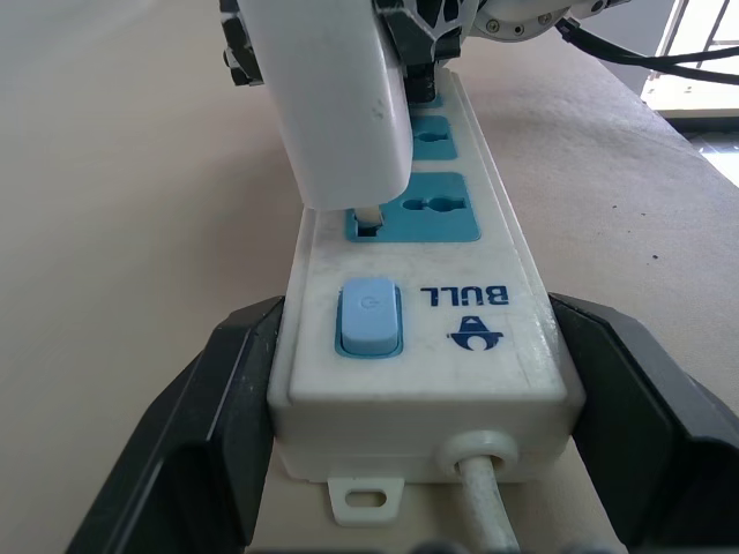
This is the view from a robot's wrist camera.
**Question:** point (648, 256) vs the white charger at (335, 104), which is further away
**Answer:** point (648, 256)

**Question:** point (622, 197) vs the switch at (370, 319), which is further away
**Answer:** point (622, 197)

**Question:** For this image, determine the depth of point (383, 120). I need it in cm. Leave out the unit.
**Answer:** 8.8

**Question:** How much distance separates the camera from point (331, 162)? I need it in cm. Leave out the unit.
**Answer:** 9.2

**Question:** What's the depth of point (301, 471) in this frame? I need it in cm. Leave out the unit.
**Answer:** 9.3

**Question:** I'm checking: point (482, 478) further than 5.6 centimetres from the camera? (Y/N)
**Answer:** Y

